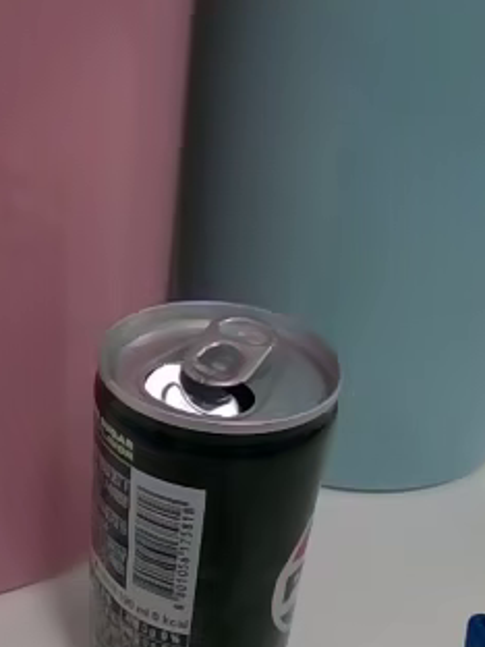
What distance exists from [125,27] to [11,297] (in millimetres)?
68

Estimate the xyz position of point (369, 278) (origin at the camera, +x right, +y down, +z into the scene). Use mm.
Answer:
(40, -13, 267)

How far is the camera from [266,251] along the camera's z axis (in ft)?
0.899

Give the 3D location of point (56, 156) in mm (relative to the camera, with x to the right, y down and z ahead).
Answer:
(-43, -38, 190)

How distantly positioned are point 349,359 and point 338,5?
110mm

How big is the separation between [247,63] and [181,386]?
0.127 m

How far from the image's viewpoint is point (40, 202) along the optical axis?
192mm

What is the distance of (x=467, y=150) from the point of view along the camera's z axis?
0.248 meters

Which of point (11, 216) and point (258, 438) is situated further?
point (11, 216)

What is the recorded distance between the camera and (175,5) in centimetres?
20.8

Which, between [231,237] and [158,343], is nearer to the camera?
[158,343]

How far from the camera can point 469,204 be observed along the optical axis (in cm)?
25.7

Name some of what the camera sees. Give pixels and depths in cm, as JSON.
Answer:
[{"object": "can", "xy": [214, 521], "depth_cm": 16.1}]

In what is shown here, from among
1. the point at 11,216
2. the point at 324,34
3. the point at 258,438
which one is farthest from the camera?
the point at 324,34

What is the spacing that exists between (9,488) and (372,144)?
0.144 meters

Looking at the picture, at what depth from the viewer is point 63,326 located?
0.212 meters

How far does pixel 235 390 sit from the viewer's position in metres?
0.167

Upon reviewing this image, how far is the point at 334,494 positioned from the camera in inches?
12.03
